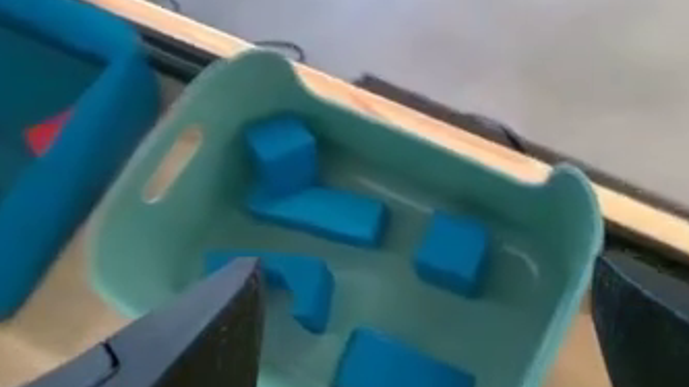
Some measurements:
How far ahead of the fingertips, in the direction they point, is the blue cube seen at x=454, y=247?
19.7cm
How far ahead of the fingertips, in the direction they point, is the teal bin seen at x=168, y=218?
21.9cm
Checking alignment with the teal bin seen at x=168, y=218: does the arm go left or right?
left
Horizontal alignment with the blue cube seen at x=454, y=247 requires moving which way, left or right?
right
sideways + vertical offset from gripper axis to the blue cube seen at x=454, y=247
right: 2.9cm, down: 9.5cm
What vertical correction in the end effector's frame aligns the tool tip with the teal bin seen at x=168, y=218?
down: 9.0cm
